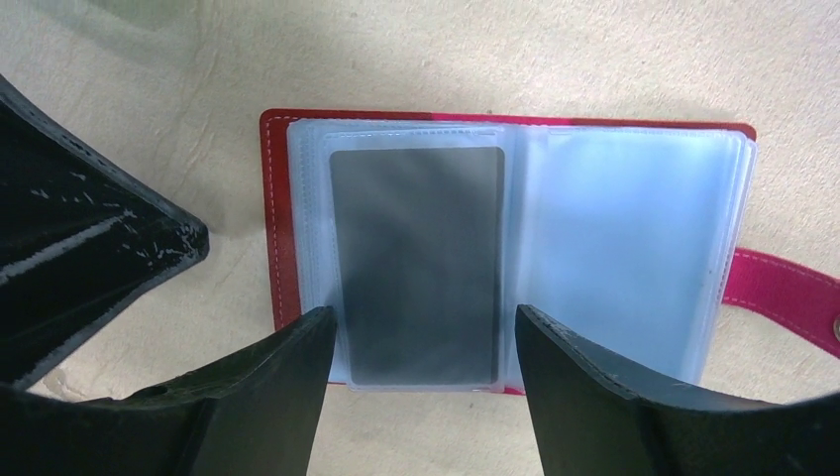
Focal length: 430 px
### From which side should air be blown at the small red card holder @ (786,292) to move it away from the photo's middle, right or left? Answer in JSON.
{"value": "left"}

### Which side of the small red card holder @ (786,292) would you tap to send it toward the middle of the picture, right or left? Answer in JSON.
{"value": "right"}

